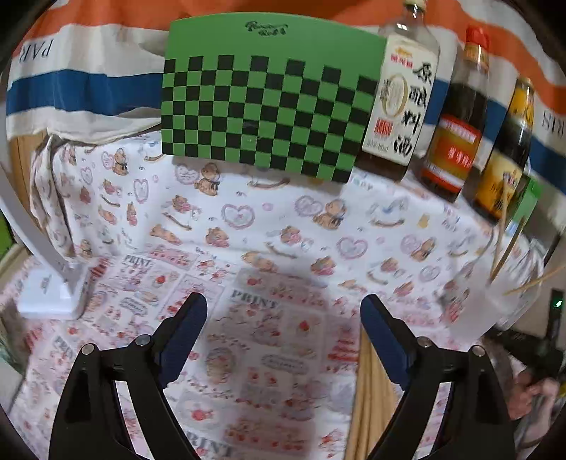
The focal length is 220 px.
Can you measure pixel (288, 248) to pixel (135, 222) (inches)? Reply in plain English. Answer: The actual distance between pixel (288, 248) and pixel (135, 222) is close to 8.3 in.
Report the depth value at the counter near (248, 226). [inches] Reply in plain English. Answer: The counter near (248, 226) sits 9.5 in from the camera.
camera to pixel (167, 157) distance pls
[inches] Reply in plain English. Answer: The z-distance from the camera to pixel (167, 157) is 7.8 in.
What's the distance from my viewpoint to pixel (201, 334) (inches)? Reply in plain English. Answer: In this image, the depth of pixel (201, 334) is roughly 7.5 in.
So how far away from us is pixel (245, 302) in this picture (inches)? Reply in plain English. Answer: Measured from the camera, pixel (245, 302) is 9.3 in away.
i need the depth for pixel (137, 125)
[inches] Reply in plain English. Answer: From where the picture was taken, pixel (137, 125) is about 8.7 in away.
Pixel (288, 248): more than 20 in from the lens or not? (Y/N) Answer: N.
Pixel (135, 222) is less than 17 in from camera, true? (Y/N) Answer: Y.
